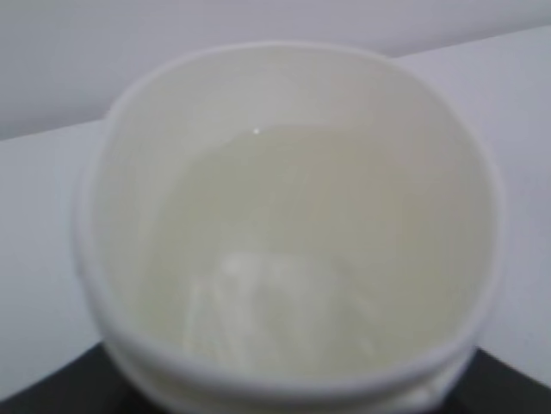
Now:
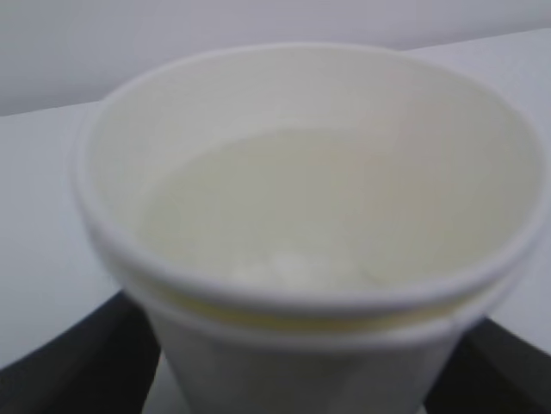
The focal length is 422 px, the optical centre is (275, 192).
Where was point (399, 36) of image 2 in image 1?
[380, 40]
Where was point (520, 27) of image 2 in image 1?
[499, 26]
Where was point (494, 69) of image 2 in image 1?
[473, 72]
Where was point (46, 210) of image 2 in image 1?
[30, 232]
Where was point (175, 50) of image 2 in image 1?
[157, 61]
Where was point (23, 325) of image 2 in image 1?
[11, 352]
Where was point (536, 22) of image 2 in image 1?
[515, 21]
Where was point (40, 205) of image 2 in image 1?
[24, 227]
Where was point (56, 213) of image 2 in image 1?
[41, 235]
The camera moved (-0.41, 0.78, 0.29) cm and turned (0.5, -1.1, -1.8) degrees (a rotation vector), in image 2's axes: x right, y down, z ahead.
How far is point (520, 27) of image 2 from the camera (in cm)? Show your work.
Same point in image 1: (499, 26)
Lens distortion: small
Without the rotation = (499, 26) rotated by (-0.5, 1.1, 1.8) degrees = (514, 36)
Shift in y = 36 - 27 = 9 px, too small to triangulate
Depth ≈ 41.8 cm
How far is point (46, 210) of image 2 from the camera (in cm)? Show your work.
Same point in image 1: (30, 232)
Lens distortion: small
Without the rotation = (30, 232) rotated by (-0.5, 1.1, 1.8) degrees = (39, 228)
Shift in y = 228 - 210 = 18 px
Pixels from centre = 228 - 192 = 36 px
Depth = (focal length * move down - pixels from centre * move ahead) / shift = (422 * 0.78 - 36 * 0.29) / 18 = (329.16 - 10.44) / 18 = 318.72 / 18 = 17.7 cm
